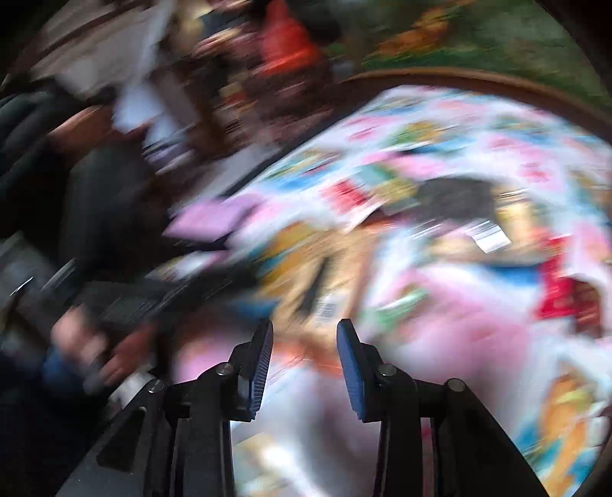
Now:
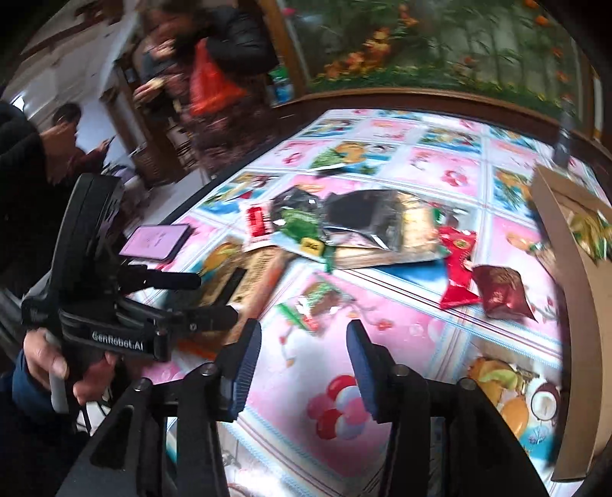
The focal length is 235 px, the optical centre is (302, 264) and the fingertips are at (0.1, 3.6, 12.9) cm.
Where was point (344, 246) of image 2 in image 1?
[442, 242]
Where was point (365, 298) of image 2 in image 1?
[458, 302]
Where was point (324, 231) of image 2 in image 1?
[418, 221]
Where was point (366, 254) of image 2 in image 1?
[463, 252]
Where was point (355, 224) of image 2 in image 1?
[452, 216]
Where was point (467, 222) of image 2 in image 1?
[553, 224]
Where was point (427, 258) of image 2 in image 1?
[524, 264]
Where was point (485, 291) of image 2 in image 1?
[575, 305]
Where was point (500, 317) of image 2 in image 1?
[585, 335]
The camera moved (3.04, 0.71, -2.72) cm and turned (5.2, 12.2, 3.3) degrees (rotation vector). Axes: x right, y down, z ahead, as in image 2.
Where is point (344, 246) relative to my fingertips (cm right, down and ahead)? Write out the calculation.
Same point in image 1: (442, 242)
Lens distortion: too large to triangulate
Depth by eye ≈ 19.6 cm
Right of the camera = (x − centre x) × depth / focal length = (344 − 302) × 19.6 / 235 = 3.5 cm
Down from the camera = (y − centre y) × depth / focal length = (246 − 264) × 19.6 / 235 = -1.5 cm
From the fingertips = (right, down, depth) − fingertips = (3.5, -1.5, 19.6) − (0.1, 3.6, 12.9) = (3.4, -5.1, 6.7) cm
Would the fingertips close on that exact spot? no
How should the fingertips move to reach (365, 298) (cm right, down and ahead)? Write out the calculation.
Same point in image 1: (458, 302)
Lens distortion: too large to triangulate
Depth by eye ≈ 18.2 cm
Right of the camera = (x − centre x) × depth / focal length = (365 − 302) × 18.2 / 235 = 4.9 cm
Down from the camera = (y − centre y) × depth / focal length = (298 − 264) × 18.2 / 235 = 2.6 cm
From the fingertips = (right, down, depth) − fingertips = (4.9, 2.6, 18.2) − (0.1, 3.6, 12.9) = (4.8, -1.0, 5.3) cm
Would the fingertips close on that exact spot? no
